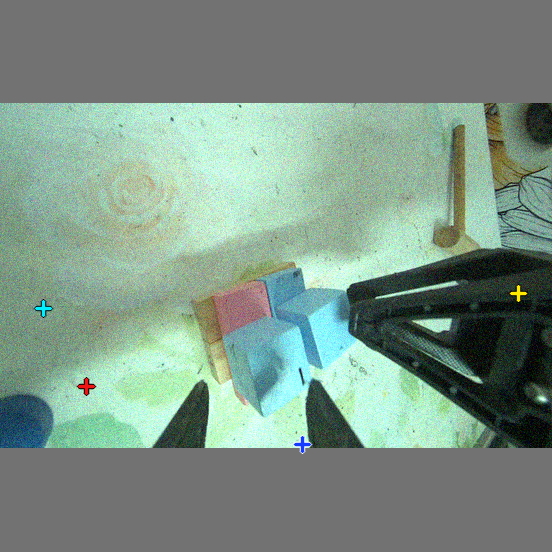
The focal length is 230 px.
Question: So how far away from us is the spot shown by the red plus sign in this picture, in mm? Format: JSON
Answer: {"value_mm": 114}

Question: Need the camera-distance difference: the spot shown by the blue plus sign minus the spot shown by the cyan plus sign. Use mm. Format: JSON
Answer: {"value_mm": 89}

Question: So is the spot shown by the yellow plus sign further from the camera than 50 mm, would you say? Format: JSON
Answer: {"value": true}

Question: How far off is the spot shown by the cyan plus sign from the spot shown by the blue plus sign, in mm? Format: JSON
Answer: {"value_mm": 194}

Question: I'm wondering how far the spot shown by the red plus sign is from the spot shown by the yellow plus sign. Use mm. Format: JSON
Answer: {"value_mm": 192}

